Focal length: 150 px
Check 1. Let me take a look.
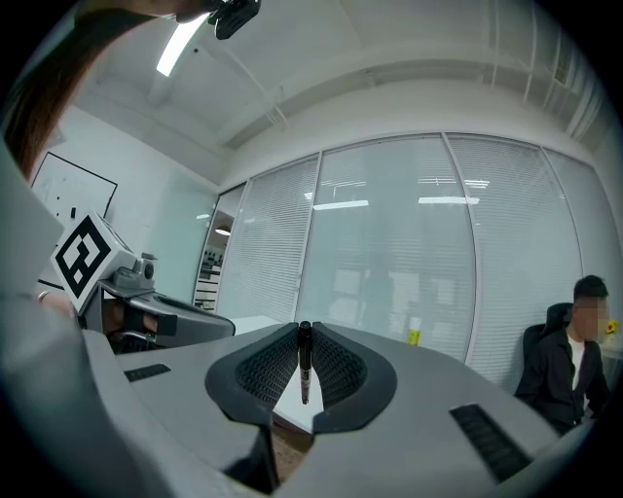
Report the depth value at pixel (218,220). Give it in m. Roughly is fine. about 2.2 meters
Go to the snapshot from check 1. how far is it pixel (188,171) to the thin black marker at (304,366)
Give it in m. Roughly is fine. about 2.9 meters
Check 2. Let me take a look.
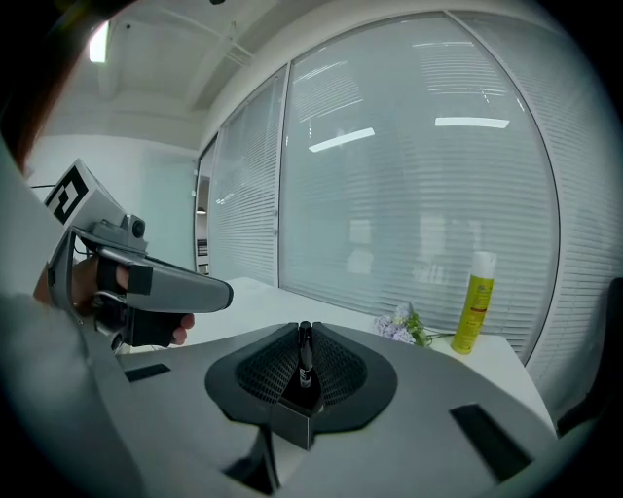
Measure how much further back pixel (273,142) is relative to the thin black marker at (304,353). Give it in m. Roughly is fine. about 0.6 meters
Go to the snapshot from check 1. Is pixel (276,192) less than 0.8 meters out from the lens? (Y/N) N
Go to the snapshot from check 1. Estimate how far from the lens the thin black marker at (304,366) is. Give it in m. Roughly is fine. about 0.1 meters
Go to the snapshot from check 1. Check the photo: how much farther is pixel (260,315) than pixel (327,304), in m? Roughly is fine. about 0.2 meters
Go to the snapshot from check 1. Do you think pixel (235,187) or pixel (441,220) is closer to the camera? pixel (441,220)
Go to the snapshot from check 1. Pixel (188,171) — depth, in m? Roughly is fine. about 1.8 meters
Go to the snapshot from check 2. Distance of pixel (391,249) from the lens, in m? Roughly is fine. about 0.4 meters
